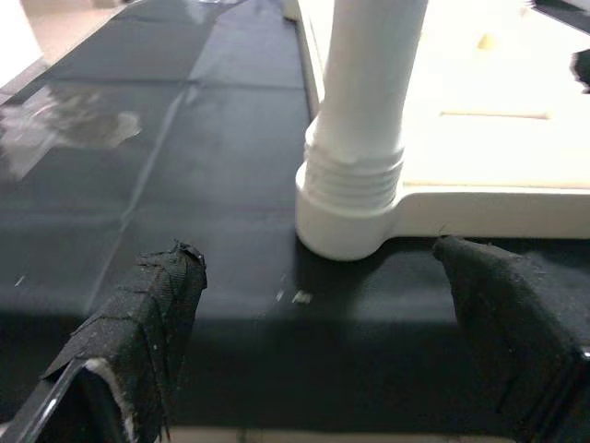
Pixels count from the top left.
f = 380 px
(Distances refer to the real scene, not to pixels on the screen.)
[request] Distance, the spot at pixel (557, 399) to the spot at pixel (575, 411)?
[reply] approximately 0.3 cm
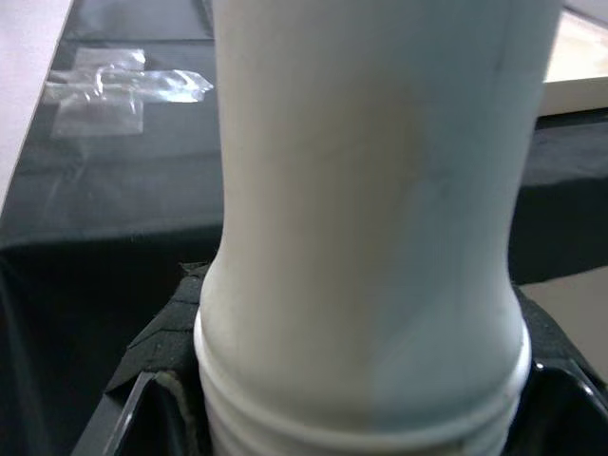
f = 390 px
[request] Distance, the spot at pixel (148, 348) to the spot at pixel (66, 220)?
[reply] approximately 17.4 cm
